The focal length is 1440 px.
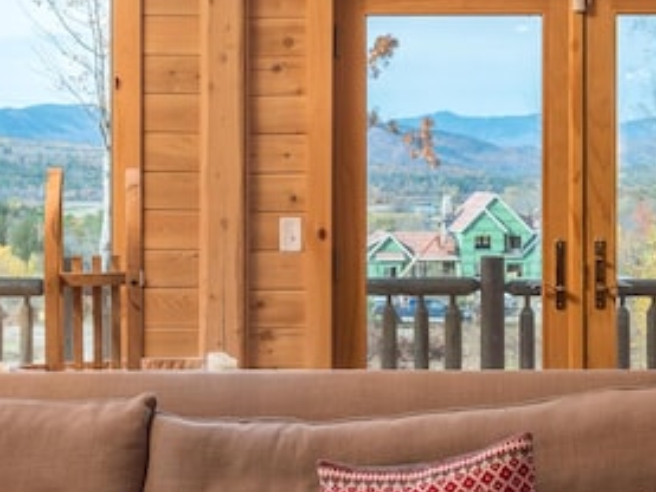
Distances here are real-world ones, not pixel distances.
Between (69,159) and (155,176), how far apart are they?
1.18 feet

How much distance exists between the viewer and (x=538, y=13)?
4872 millimetres

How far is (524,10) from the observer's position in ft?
16.0

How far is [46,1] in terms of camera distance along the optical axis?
4.96 metres

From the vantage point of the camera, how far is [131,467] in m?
2.72

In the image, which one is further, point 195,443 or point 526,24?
point 526,24

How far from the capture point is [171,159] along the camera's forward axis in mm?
4846

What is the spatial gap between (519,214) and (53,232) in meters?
1.78

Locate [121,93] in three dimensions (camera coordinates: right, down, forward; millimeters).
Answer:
(-691, -514, 4834)

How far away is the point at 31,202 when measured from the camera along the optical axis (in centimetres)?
502

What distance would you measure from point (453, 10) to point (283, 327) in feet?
4.02

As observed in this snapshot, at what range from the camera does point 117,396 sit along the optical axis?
9.51 feet

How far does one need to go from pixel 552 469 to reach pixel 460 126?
2.46 meters

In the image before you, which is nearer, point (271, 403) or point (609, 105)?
point (271, 403)

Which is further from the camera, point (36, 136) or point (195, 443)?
point (36, 136)

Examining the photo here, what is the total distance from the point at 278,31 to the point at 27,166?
996mm

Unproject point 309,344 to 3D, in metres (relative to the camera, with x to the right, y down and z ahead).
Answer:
(-0.06, 0.33, 4.84)

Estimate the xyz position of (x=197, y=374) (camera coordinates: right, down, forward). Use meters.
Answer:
(-0.26, 0.26, 2.93)

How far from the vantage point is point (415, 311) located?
5.00 meters

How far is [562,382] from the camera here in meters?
2.90

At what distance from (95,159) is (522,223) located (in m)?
1.49
